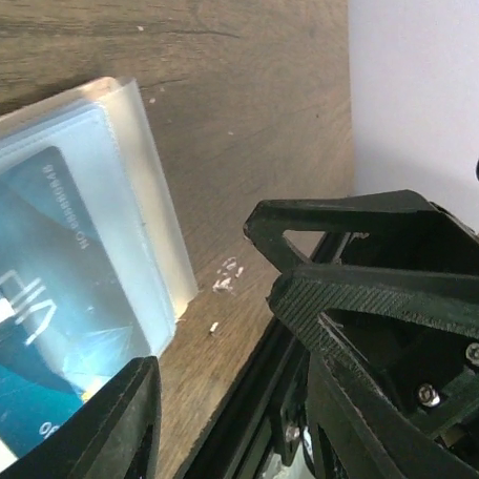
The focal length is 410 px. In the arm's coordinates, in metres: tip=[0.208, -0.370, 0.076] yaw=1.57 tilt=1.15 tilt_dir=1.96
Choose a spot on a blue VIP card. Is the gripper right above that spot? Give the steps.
Blue VIP card: pixel (7, 290)
Where the gripper would land: (58, 343)
Gap right in the picture: about -0.015 m
Gap up in the picture: about 0.019 m
Picture right, in the arm's axes = (cos(yaw), sin(yaw)) = (cos(1.57), sin(1.57)) = (0.001, 1.000)
Picture up, in the arm's axes = (-sin(yaw), cos(yaw)) = (-1.000, 0.001)
Move = gap right * picture right + gap up * picture up = -0.015 * (0.001, 1.000) + 0.019 * (-1.000, 0.001) = (-0.019, -0.015) m
Target = tip + move = (0.208, -0.370) + (-0.019, -0.015) = (0.189, -0.385) m
Distance to move = sqrt((-0.019)^2 + (-0.015)^2) = 0.024 m
Lined up (within 0.02 m)? 0.024 >= 0.02, so no
